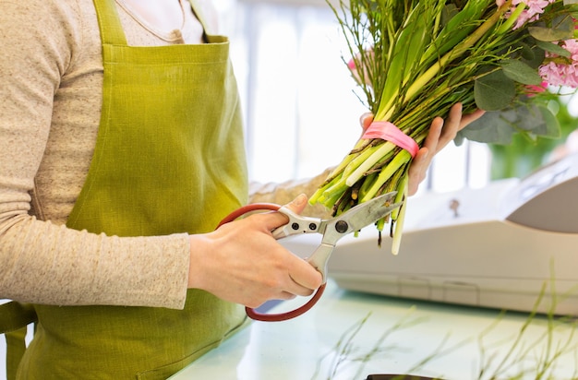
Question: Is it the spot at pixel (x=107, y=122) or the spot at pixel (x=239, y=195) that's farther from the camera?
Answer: It would be the spot at pixel (x=239, y=195).

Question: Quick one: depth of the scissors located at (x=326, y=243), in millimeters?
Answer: The depth is 876mm.

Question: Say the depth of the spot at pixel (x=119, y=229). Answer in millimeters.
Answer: About 905mm.

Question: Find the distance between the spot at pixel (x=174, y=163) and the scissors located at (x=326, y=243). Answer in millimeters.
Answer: About 163mm, straight-line.

